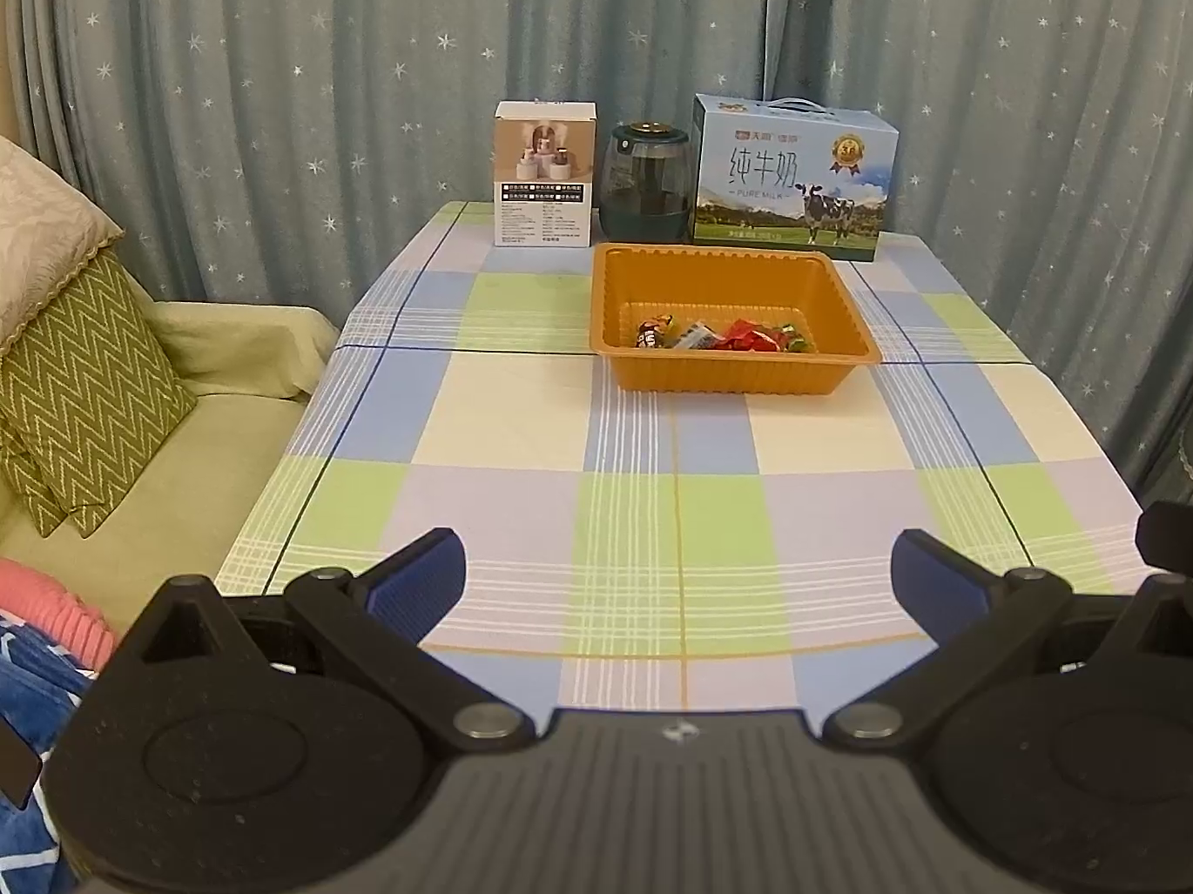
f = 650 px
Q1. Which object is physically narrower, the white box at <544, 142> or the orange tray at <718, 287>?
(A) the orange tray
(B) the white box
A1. (B)

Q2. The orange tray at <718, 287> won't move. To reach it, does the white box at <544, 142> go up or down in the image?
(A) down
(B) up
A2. (A)

